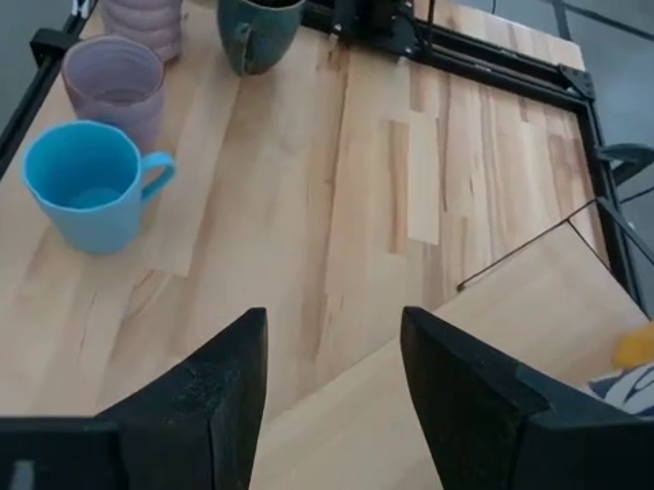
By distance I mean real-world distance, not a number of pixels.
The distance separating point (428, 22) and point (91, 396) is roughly 672mm.
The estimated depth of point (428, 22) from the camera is 684mm.
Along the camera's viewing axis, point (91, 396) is 351mm out.
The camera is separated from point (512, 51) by 737mm.
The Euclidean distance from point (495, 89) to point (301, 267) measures 462mm.
